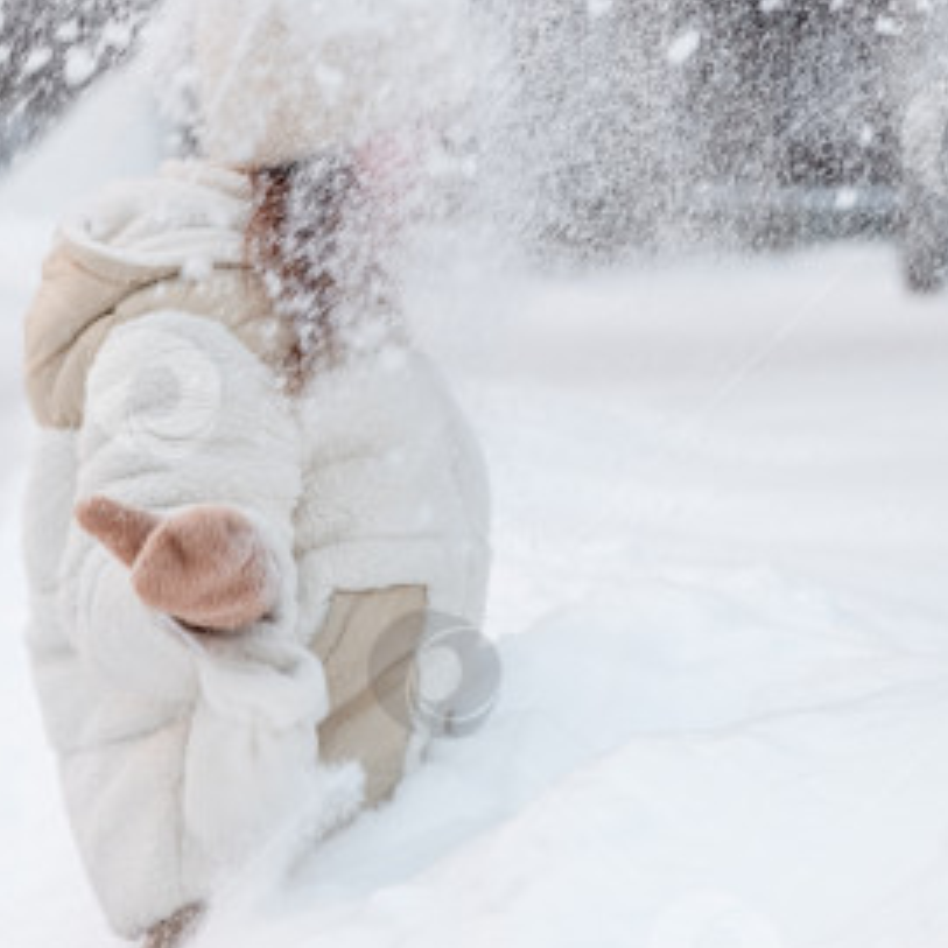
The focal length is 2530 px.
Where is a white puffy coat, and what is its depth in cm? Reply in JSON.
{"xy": [250, 449], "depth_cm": 218.7}
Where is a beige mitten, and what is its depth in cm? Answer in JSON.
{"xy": [187, 561], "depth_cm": 204.2}
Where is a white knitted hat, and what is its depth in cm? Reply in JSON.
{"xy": [309, 33], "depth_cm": 232.2}
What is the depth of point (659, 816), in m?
2.05
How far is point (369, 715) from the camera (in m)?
2.33
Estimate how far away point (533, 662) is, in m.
2.58
